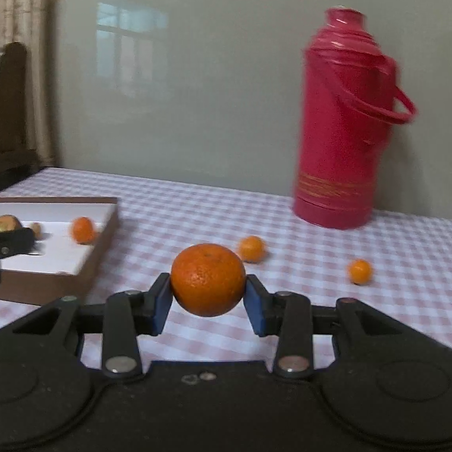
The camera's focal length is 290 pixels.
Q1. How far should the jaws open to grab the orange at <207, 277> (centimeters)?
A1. 3.4 centimeters

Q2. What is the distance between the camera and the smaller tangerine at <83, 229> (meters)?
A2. 0.383 meters

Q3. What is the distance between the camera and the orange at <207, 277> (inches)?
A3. 4.9 inches

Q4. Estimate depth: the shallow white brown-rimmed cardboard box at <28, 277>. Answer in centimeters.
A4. 25.3 centimeters

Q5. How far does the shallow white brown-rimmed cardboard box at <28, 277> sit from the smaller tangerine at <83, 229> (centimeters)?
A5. 13.7 centimeters

